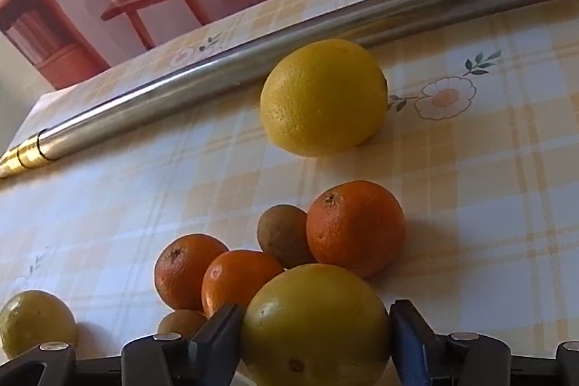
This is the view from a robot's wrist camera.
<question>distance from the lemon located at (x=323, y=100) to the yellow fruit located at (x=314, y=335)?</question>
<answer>12.8 centimetres.</answer>
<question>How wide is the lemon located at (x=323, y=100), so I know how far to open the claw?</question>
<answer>6.1 centimetres.</answer>
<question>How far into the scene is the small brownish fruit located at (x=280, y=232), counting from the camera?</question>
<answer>21.0 centimetres.</answer>
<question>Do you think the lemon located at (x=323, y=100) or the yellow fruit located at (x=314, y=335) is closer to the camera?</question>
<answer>The yellow fruit.</answer>
